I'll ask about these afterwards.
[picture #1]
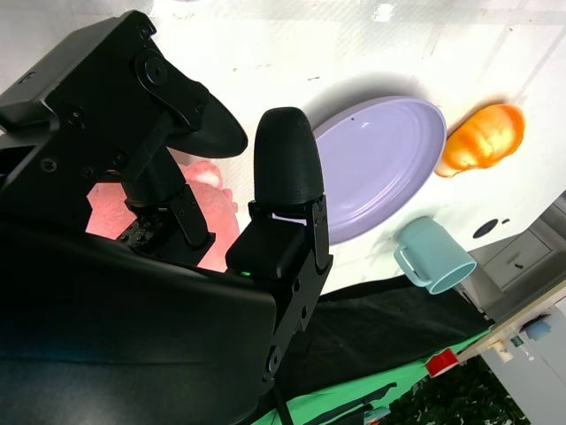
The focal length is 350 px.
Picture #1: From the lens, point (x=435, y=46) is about 29.7 centimeters away.
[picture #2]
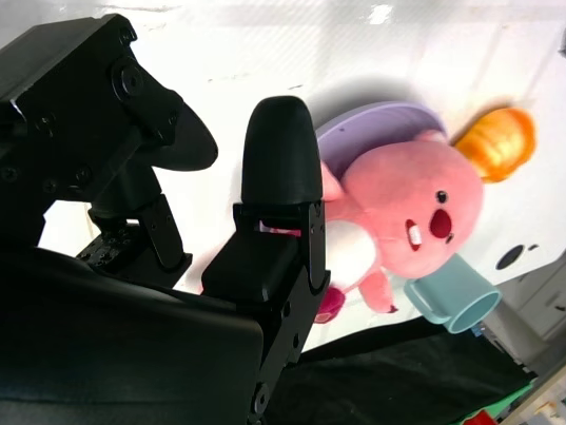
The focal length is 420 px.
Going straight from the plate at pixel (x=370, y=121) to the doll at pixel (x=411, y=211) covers 8.5 centimeters.
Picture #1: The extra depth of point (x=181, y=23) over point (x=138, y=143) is 12.4 centimeters.
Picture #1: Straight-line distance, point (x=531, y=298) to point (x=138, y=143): 232.4 centimeters.
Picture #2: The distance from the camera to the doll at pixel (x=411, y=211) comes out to 31.3 centimeters.
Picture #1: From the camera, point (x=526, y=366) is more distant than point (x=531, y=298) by 29.1 centimeters.
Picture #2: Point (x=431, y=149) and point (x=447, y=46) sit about 8.9 centimeters from each other.
